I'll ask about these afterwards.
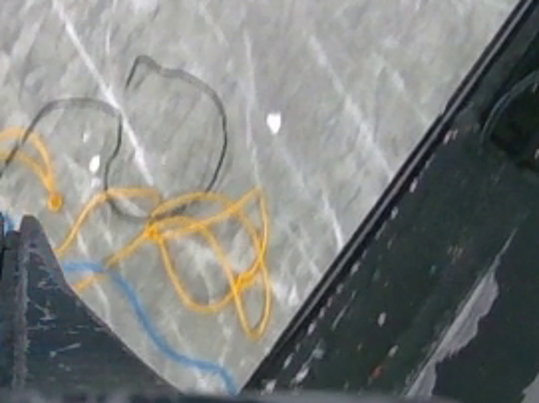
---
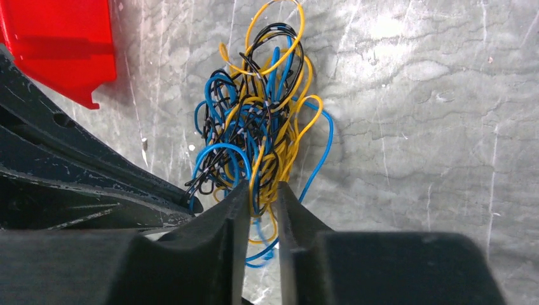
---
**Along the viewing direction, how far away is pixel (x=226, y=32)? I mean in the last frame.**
Depth: 0.176 m.

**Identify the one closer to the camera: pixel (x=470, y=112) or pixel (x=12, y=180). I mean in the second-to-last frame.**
Pixel (x=12, y=180) is closer to the camera.

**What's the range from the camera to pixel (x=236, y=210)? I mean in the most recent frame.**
Roughly 0.097 m from the viewpoint.

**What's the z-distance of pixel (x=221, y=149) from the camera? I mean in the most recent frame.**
0.145 m from the camera.

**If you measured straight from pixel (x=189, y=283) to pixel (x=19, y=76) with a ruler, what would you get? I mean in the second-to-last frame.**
I'd say 0.143 m.

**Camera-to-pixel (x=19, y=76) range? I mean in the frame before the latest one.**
Roughly 0.445 m from the viewpoint.

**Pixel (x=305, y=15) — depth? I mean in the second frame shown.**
About 0.141 m.

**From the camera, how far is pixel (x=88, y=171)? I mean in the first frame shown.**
That's 0.452 m.

